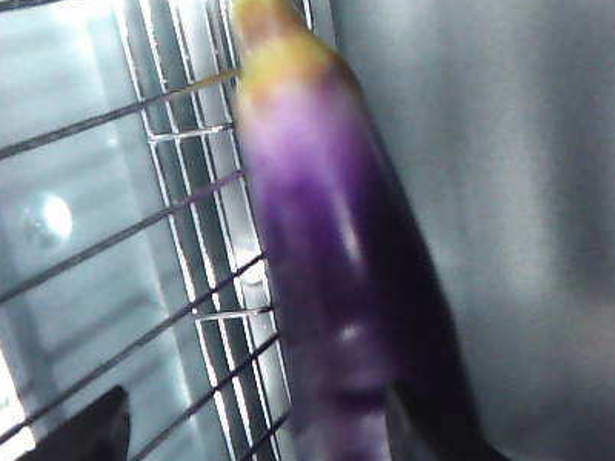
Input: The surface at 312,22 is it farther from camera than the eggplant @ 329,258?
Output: Yep
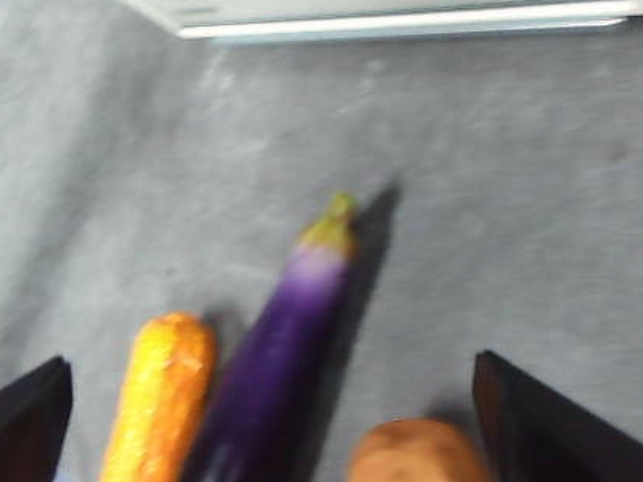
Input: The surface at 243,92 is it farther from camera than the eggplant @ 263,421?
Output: Yep
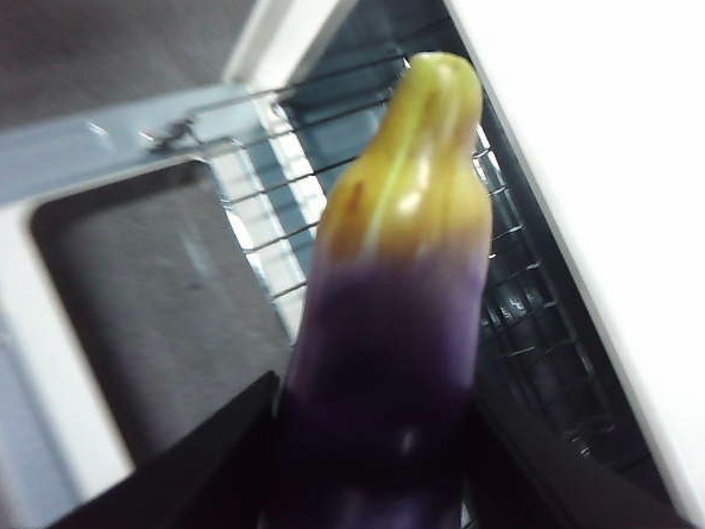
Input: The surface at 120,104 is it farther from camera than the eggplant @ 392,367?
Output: Yep
